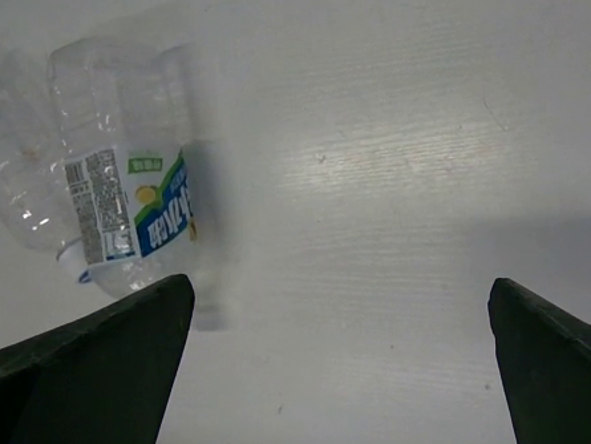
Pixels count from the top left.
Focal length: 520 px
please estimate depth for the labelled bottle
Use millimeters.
323 millimeters
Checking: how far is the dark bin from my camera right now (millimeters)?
I can't find the dark bin in this picture.
